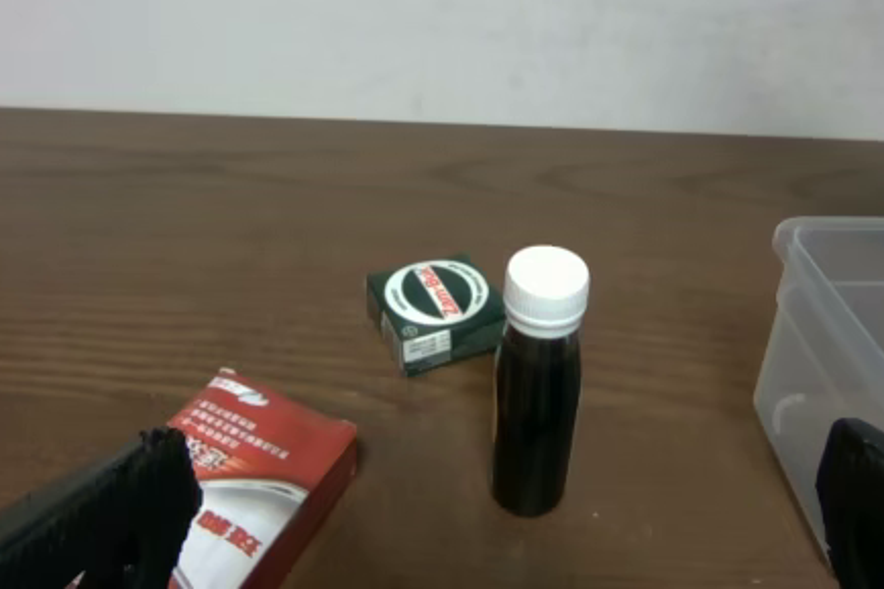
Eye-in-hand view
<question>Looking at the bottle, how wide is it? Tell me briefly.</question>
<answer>3.1 centimetres or so.</answer>
